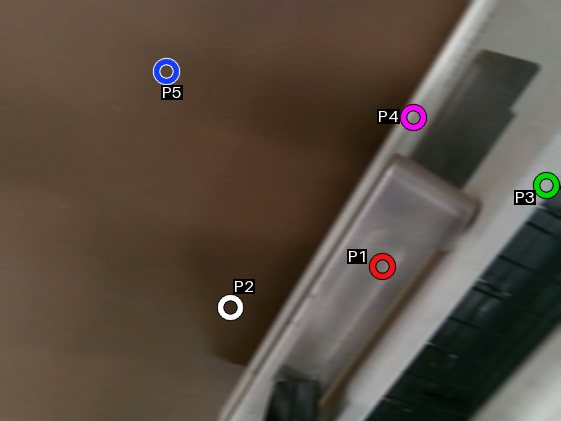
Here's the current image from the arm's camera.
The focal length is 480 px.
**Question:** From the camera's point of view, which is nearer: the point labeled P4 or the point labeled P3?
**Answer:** The point labeled P3.

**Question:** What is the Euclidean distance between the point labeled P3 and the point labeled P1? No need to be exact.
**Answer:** 5 cm.

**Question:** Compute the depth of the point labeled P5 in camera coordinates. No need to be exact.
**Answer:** 27 cm.

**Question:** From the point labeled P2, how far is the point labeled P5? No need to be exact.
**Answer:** 17 cm.

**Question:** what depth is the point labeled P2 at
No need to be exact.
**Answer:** 36 cm.

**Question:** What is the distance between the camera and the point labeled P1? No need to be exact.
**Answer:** 14 cm.

